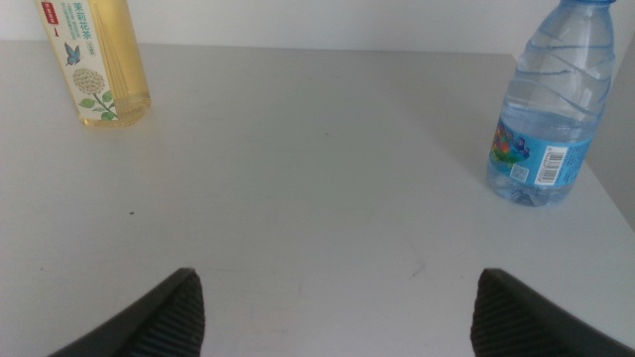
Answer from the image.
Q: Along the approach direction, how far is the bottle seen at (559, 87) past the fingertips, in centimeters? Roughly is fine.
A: 19 cm
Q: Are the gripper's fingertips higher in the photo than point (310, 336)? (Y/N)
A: Y
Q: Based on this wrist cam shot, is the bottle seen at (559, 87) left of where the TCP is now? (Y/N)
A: N
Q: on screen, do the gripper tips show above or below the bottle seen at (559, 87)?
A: below
